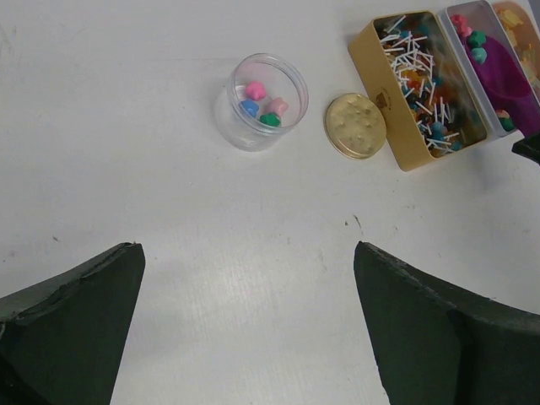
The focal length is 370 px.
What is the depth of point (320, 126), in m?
0.443
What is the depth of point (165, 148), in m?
0.374
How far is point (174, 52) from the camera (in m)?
0.399
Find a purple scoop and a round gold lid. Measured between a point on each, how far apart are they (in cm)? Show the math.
Purple scoop: pixel (504, 83), depth ~ 48.7 cm
Round gold lid: pixel (356, 130), depth ~ 44.6 cm
Gap in the image plane ~ 22.6 cm
Depth gap = 48.7 - 44.6 = 4.1 cm
Total distance = sqrt(gap in the image plane**2 + depth gap**2) = sqrt(22.6**2 + 4.1**2) = 23.0 cm
